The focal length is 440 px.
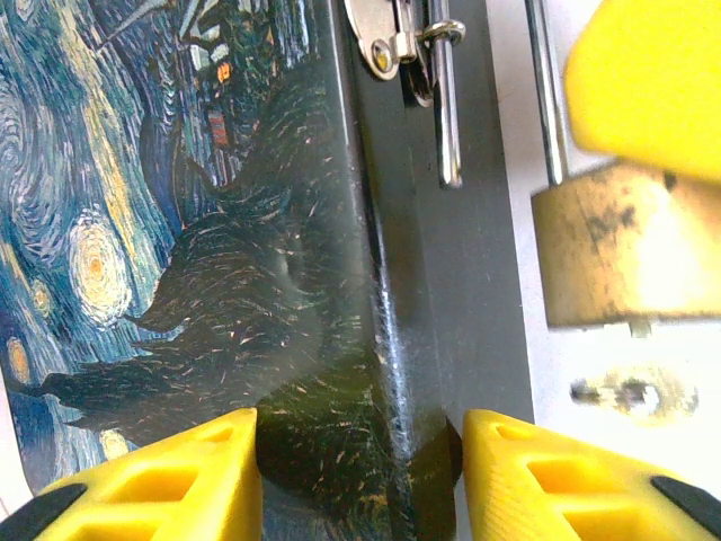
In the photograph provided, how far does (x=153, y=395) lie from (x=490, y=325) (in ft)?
0.27

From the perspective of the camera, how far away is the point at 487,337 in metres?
0.11

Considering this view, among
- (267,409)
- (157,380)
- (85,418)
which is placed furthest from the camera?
(85,418)

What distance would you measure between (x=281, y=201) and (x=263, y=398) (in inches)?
1.45

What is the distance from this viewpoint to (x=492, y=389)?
4.21 inches

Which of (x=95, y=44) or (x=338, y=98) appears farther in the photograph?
(x=95, y=44)

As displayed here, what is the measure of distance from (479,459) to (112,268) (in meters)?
0.09

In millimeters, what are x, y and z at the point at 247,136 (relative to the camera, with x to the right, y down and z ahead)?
(-20, -23, 77)

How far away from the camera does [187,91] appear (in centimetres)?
8.4

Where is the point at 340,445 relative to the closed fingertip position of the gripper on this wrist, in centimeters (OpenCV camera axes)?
(-0.5, -0.5, -1.9)

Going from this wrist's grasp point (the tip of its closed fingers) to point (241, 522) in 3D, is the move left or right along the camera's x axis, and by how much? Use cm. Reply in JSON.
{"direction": "left", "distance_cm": 2.0}

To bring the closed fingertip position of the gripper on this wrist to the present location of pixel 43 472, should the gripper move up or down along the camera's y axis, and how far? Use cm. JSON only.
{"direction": "down", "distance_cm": 3.5}

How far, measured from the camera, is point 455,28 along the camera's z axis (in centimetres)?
8.0

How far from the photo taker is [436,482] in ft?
0.25

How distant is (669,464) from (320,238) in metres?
0.12

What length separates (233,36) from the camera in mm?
75

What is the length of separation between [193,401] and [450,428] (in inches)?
2.15

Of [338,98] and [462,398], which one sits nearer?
[338,98]

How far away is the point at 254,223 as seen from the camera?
7.9 centimetres

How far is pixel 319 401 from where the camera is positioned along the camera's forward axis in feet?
0.25

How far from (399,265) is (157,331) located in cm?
6.2

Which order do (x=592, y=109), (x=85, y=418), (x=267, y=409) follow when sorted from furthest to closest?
(x=85, y=418)
(x=267, y=409)
(x=592, y=109)

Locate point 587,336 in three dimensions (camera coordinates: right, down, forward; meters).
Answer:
(0.067, 0.020, 0.129)

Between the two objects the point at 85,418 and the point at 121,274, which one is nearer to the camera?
the point at 121,274

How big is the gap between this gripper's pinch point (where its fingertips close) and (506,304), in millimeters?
54

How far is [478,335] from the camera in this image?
0.10 meters

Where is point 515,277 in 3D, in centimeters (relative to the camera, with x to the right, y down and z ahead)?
(4.6, 0.2, 13.1)
